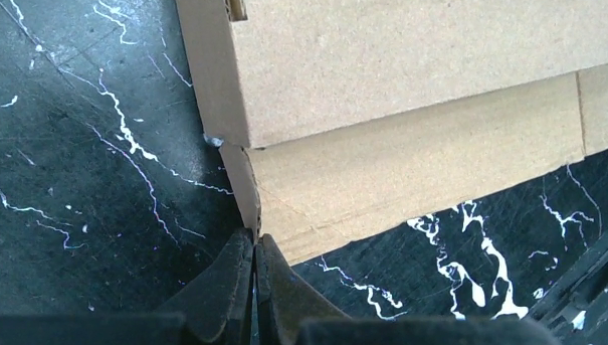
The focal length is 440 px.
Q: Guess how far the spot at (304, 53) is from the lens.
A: Roughly 108 millimetres.
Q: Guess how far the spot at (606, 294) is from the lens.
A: Roughly 275 millimetres.
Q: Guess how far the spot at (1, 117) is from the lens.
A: Roughly 125 millimetres.
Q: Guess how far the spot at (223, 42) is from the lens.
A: Roughly 107 millimetres.
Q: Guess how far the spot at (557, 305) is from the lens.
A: Roughly 260 millimetres.
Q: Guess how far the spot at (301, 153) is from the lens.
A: Roughly 165 millimetres.
